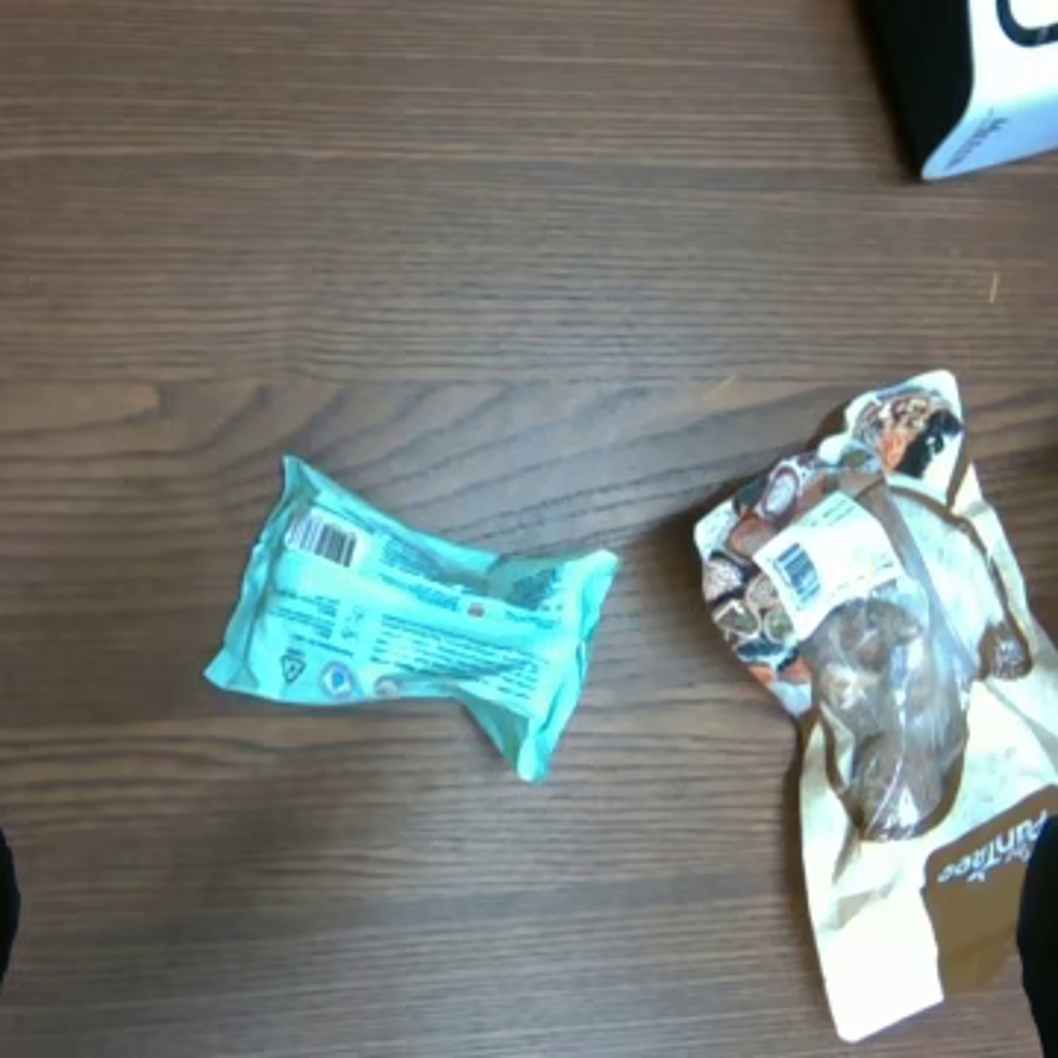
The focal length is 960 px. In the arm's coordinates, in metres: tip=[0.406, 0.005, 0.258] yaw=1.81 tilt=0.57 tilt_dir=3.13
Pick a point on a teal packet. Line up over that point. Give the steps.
Teal packet: pixel (386, 615)
Going straight down, the gripper lands at: (389, 695)
Error right in the image ~ -0.002 m
Error up in the image ~ 0.027 m
Image right, in the arm's axes = (cos(yaw), sin(yaw)) = (cos(1.81), sin(1.81)) = (-0.237, 0.972)
Image up, in the arm's axes = (-sin(yaw), cos(yaw)) = (-0.972, -0.237)
Move = error right * image right + error up * image up = -0.002 * (-0.237, 0.972) + 0.027 * (-0.972, -0.237) = (-0.026, -0.008) m
New position = tip + move = (0.406, 0.005) + (-0.026, -0.008) = (0.380, -0.003) m
Distance to move = sqrt((-0.026)**2 + (-0.008)**2) = 0.027 m
Lined up before moving (within 0.02 m)? 0.027 >= 0.02, so no
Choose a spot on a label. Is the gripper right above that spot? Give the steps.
Label: pixel (830, 559)
Going straight down, the gripper lands at: (389, 695)
Error right in the image ~ 0.157 m
Error up in the image ~ 0.049 m
Image right, in the arm's axes = (cos(yaw), sin(yaw)) = (cos(1.81), sin(1.81)) = (-0.237, 0.972)
Image up, in the arm's axes = (-sin(yaw), cos(yaw)) = (-0.972, -0.237)
Move = error right * image right + error up * image up = 0.157 * (-0.237, 0.972) + 0.049 * (-0.972, -0.237) = (-0.085, 0.141) m
New position = tip + move = (0.406, 0.005) + (-0.085, 0.141) = (0.321, 0.146) m
Distance to move = sqrt((-0.085)**2 + 0.141**2) = 0.165 m
Lined up (within 0.02 m)? 0.165 >= 0.02, so no
